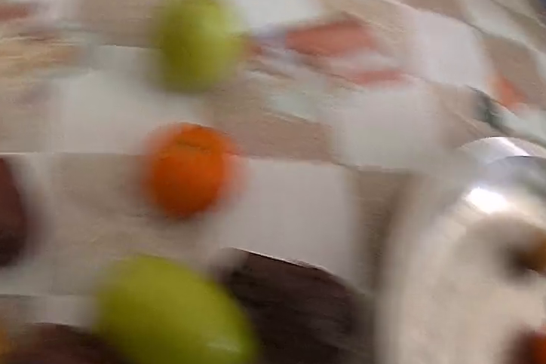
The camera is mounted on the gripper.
<question>In the picture, would the orange seen at (190, 163) be moved right or left to get to the dark wrinkled fruit seen at (303, 313)?
A: left B: right</question>
<answer>B</answer>
<question>Which way, left or right, should the dark wrinkled fruit seen at (303, 313) be dragged across the image to reach the green fruit seen at (177, 326)?
A: left B: right</question>
<answer>A</answer>
<question>Is the orange seen at (190, 163) narrower than a width of 8 cm?
A: No B: Yes</question>
<answer>B</answer>
<question>Which vertical direction in the frame gets the orange seen at (190, 163) over to the green fruit seen at (177, 326)?
A: up B: down</question>
<answer>B</answer>
